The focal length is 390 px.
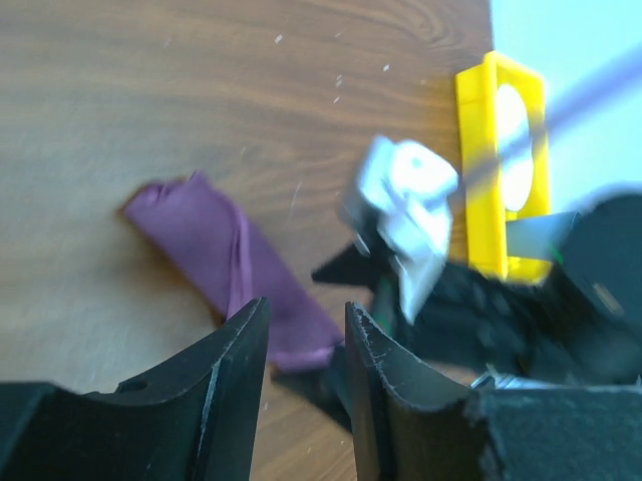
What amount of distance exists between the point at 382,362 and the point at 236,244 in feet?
0.746

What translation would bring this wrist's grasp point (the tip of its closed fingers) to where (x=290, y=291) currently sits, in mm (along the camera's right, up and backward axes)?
(-25, -18, -204)

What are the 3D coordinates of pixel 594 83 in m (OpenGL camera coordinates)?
(0.461, 0.277, -0.667)

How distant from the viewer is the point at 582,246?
0.137m

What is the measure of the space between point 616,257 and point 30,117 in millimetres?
301

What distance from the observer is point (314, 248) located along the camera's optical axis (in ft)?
1.277

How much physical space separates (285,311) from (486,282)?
186 millimetres

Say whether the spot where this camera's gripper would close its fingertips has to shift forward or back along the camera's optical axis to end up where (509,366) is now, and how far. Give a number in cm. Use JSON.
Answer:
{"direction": "forward", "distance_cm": 4.9}

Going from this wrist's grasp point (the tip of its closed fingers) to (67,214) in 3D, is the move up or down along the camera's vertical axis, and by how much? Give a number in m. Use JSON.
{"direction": "up", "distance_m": 0.042}

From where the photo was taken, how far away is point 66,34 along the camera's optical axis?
241mm

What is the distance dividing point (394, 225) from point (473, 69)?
525 millimetres

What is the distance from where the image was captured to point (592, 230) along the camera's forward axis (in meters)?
0.138

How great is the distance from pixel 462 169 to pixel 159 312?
0.500 metres

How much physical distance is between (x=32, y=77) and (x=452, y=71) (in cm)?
54.5

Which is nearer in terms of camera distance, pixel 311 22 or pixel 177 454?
pixel 177 454

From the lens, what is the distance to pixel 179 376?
7.7 cm

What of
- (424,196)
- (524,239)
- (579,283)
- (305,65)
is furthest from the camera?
(524,239)

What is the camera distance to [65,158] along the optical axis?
24.0cm

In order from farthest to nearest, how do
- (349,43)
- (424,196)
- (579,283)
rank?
(349,43), (424,196), (579,283)

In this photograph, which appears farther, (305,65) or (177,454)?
(305,65)

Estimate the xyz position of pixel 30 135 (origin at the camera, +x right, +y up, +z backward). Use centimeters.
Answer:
(-17.5, 6.4, -22.8)

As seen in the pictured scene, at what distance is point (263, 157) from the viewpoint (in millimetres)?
346

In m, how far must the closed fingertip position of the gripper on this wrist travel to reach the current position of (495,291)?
0.114

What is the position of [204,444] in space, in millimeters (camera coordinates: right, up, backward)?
(-21, -35, -67)

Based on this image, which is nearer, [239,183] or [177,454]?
[177,454]

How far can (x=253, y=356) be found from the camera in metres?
0.113

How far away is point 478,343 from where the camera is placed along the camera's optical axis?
200 mm
